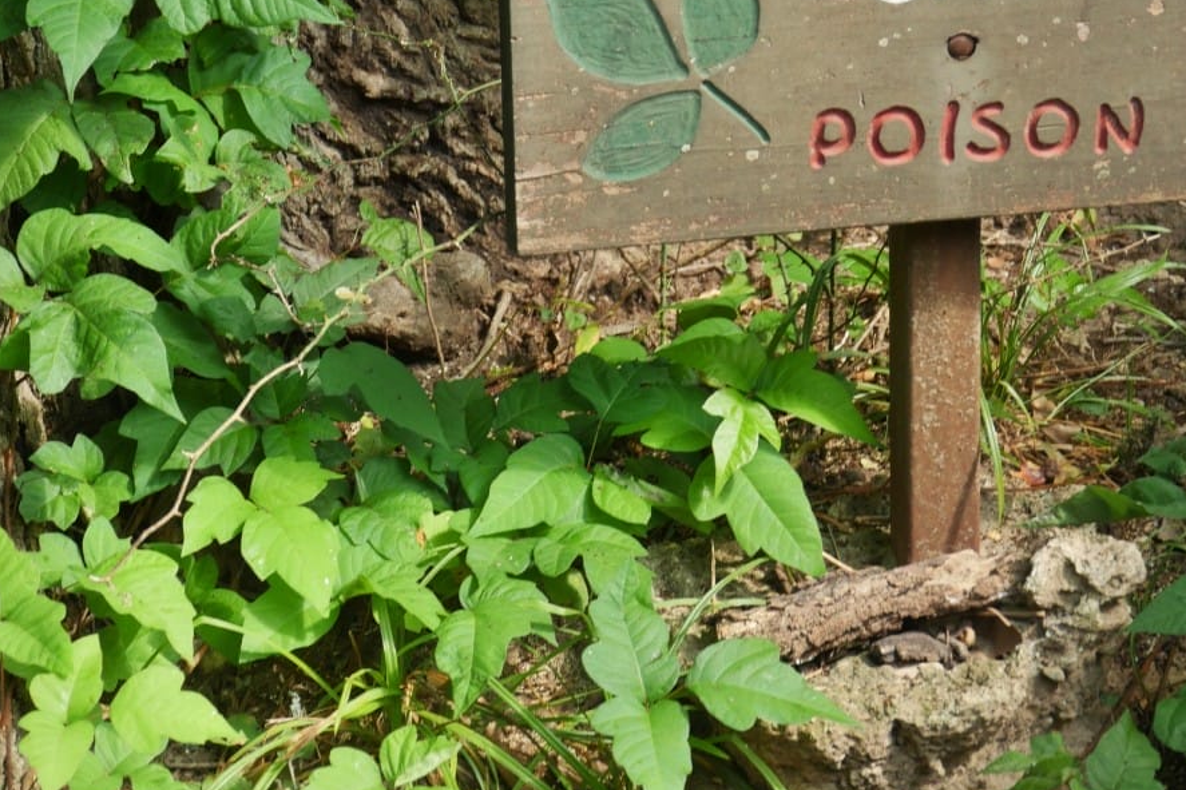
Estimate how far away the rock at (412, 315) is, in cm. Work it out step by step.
Edge pixels: (350, 320), (486, 319)
Physical size ≈ 21.8 cm
Apparent size = sqrt((486 - 350)^2 + (320 - 319)^2) = 136 px
Focal length ≈ 1770 px
Distance = focal length * physical size / apparent size = 1770 * 21.8 / 136 = 283.7 cm
